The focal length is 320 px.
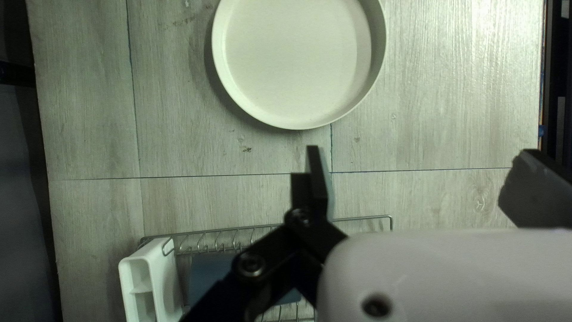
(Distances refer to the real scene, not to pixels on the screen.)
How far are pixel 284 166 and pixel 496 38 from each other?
1.185 feet

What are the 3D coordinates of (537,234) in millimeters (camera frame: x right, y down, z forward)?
(63, 19, 80)

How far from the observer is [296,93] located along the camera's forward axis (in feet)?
1.59

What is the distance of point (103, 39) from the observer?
49.5 centimetres

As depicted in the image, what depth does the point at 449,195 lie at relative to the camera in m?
0.49

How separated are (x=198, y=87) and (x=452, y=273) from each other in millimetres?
478

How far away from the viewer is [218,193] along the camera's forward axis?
1.679 feet

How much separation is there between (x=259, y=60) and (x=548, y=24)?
0.42m

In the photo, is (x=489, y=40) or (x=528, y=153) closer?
(x=528, y=153)

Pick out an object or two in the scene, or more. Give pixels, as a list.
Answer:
- silver wire rack (363, 221)

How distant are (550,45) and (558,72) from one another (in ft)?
0.13

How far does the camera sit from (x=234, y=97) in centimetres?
47.5

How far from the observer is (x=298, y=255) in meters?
0.10

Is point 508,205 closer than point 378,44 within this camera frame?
Yes

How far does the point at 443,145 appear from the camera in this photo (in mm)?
485

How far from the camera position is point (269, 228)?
513 millimetres

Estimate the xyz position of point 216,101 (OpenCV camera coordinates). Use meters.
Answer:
(-0.105, -0.091, 0.496)
